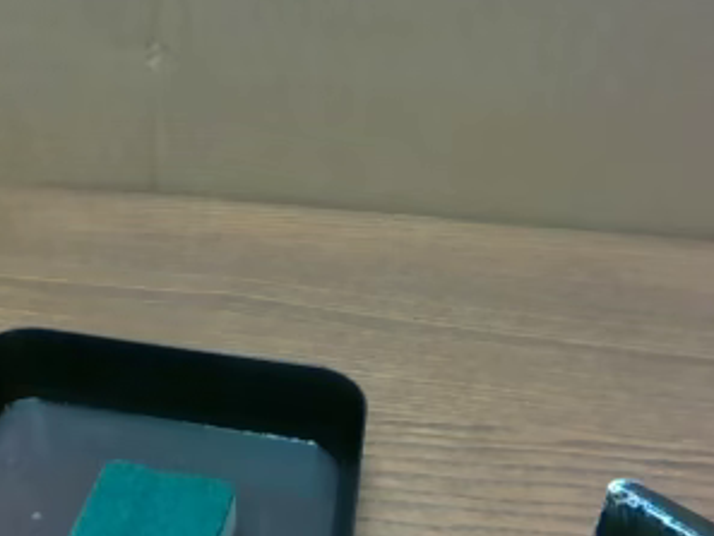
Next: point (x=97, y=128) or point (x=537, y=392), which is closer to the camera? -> point (x=537, y=392)
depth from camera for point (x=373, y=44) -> 56.8 centimetres
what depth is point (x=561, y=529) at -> 35.2 centimetres
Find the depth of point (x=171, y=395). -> 37.1 centimetres
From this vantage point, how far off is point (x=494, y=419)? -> 41.3 centimetres
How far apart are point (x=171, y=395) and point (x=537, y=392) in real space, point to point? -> 19.4 centimetres
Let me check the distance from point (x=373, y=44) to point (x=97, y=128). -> 22.9 centimetres
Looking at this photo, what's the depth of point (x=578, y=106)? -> 58.8 centimetres
